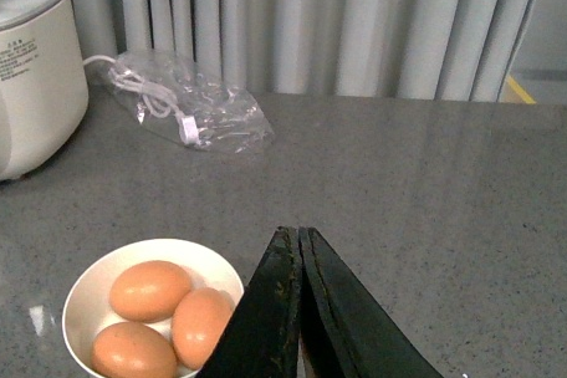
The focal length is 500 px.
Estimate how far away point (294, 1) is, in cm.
65.8
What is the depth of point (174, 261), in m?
0.377
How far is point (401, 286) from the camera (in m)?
0.404
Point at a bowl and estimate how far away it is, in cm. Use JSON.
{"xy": [90, 313], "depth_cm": 34.4}
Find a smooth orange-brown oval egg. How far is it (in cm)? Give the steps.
Position in the image: (132, 353)
Edge pixels: (92, 353), (174, 353)
Size in the image = 174 - 92 = 82 px
Actual size ≈ 5.0 cm
Distance from the camera = focal length × actual size / size in the image = 500 × 5.0 / 82 = 30.5 cm
